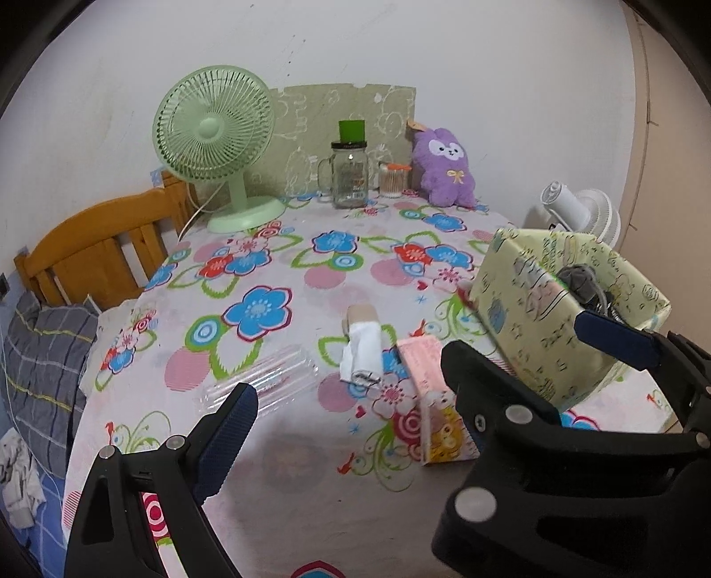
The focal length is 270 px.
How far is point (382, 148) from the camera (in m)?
0.585
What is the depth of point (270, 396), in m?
0.210
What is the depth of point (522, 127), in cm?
56.6
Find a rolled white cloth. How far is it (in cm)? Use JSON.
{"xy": [365, 351], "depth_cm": 22.1}
